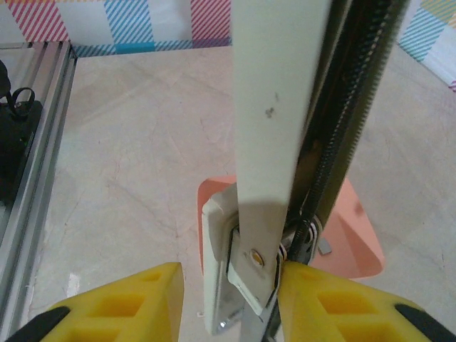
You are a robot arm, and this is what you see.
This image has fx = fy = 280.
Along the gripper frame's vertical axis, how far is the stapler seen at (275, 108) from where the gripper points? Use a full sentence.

Measured in the wrist cam image, the stapler seen at (275, 108)'s vertical distance from the end effector's aim line is 6.0 centimetres up.

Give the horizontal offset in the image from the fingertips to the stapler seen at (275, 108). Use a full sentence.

Compared with the fingertips, the stapler seen at (275, 108) sits off to the side by 0.8 centimetres to the right.

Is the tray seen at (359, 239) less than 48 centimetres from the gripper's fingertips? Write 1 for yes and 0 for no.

1

